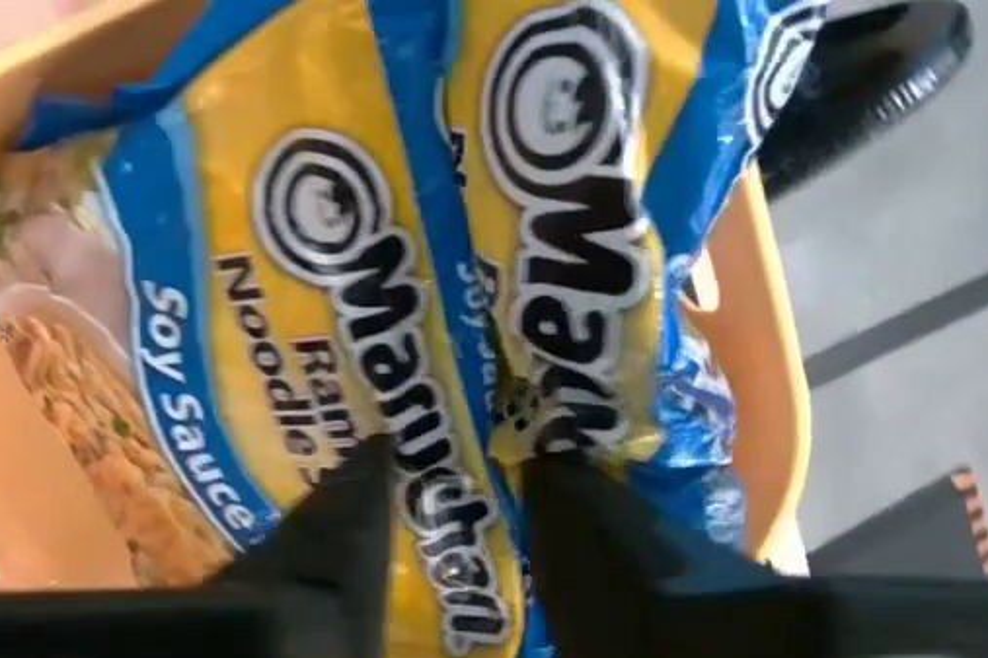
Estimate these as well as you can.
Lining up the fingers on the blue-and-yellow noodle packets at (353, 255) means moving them 18 millimetres to the left and 36 millimetres up.
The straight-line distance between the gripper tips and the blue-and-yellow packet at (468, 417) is 14 millimetres.
